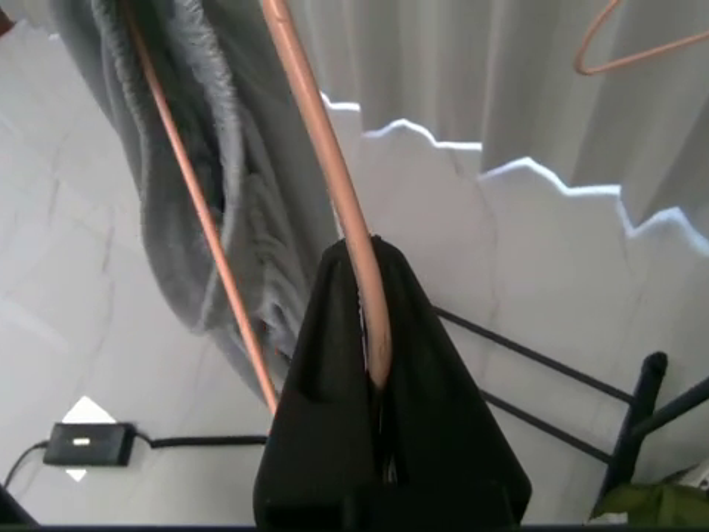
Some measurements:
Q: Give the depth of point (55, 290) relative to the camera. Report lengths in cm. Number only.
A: 136.8
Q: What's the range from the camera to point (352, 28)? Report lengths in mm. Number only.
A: 1280
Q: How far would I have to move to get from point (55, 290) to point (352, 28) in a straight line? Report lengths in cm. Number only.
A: 115.6
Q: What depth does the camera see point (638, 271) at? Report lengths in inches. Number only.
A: 45.7
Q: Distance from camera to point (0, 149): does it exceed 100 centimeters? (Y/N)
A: Y
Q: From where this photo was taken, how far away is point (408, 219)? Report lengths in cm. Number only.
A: 134.7
